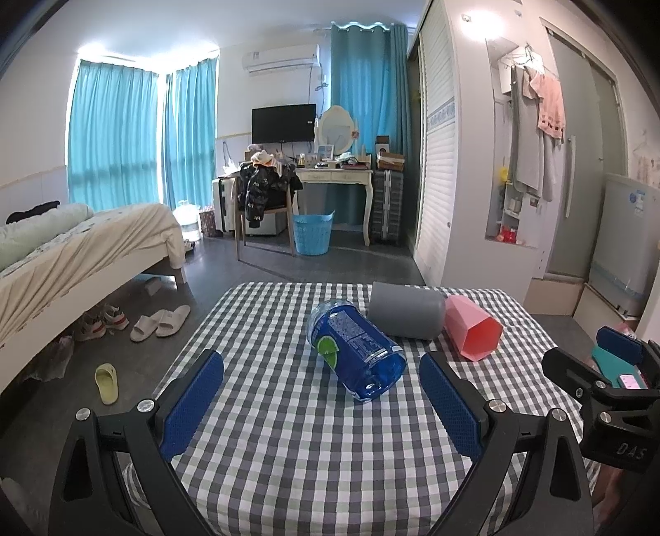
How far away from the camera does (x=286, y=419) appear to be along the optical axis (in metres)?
0.219

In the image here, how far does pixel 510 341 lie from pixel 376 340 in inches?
10.06

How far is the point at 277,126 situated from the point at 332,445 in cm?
285.6

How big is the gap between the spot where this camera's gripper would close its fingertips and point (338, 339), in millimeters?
120

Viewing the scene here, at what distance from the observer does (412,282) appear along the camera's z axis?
166.4cm

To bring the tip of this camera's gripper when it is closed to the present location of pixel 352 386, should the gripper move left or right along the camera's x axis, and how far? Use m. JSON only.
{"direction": "right", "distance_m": 0.029}

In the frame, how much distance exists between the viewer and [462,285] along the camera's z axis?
1.207 m

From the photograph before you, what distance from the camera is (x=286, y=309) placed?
401 mm

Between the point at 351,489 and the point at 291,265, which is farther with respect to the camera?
the point at 291,265

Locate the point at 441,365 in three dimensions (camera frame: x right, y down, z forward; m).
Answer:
(0.049, 0.034, 0.091)

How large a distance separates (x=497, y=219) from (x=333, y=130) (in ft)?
6.158

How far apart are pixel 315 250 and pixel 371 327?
6.121 ft

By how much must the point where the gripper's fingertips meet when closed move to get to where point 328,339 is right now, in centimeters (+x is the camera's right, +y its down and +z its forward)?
(0.8, 2.5, 12.7)

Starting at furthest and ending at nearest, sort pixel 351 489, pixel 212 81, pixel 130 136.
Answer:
pixel 212 81 → pixel 130 136 → pixel 351 489

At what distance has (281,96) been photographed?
222.6 cm

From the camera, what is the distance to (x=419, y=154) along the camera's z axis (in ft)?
7.059

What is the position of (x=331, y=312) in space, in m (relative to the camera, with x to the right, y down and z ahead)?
(0.011, 0.033, 0.277)

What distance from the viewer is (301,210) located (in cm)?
269.6

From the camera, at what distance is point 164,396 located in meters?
0.069

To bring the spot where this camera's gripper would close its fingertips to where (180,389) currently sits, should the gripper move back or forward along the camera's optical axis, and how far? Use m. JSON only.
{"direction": "back", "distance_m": 0.056}

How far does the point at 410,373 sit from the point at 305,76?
117.36 inches

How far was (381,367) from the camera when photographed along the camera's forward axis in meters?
0.244

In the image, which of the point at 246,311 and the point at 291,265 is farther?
the point at 291,265

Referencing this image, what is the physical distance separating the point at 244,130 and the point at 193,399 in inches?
122.72

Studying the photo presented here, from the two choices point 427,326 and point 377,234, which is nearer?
point 427,326

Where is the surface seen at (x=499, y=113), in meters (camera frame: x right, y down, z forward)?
(0.869, -0.823, 0.790)

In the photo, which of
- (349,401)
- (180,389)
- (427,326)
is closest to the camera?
(180,389)
